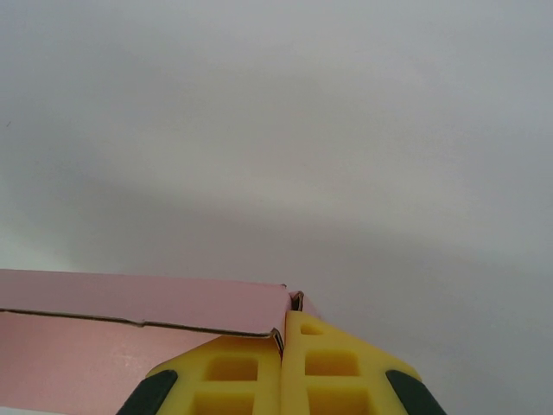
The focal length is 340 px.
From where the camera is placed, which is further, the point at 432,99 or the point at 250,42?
the point at 250,42

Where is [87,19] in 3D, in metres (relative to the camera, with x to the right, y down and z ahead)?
(-0.214, -0.211, 0.375)

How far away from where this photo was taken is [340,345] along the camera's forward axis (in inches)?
2.91

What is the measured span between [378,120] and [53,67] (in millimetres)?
335

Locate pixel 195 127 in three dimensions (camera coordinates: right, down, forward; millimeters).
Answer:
(-68, -65, 277)

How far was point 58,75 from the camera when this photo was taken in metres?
0.341

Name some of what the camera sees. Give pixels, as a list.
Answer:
- box (130, 303)

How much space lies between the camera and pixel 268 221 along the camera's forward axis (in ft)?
0.752

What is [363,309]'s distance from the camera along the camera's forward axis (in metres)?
0.195

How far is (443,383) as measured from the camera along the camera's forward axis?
0.564 ft

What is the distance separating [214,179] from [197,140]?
0.138 ft

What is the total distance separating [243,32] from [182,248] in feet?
0.705

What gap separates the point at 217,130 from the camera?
27.2cm

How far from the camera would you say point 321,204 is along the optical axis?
228 mm

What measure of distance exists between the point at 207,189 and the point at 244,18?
0.189 metres

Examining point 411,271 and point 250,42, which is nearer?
point 411,271

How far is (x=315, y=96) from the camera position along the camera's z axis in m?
0.269

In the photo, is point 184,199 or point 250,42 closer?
point 184,199
